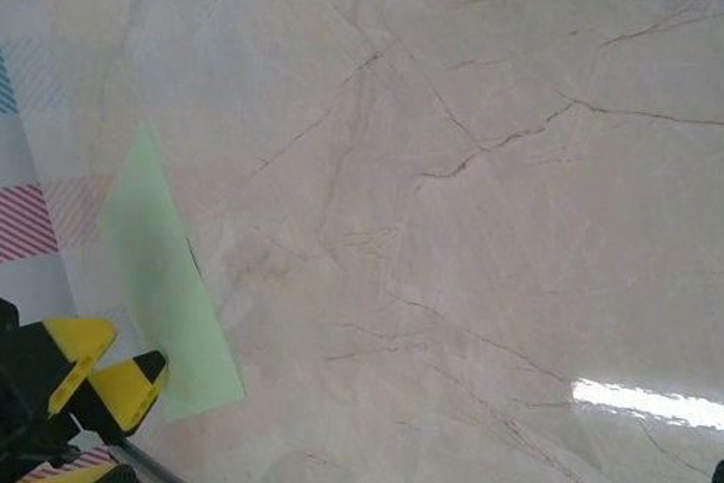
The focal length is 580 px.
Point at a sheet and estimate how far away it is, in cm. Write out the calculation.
Location: (164, 272)
Edge pixels: (121, 169), (208, 410)
Apparent span = √((208 − 121)² + (410 − 169)²) = 256 px
Real span ≈ 19.4 cm
Depth = focal length × real span ÷ apparent span = 580 × 19.4 ÷ 256 = 44.0 cm
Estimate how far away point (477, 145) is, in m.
0.182
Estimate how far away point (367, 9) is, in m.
0.203
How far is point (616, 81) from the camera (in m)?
0.145
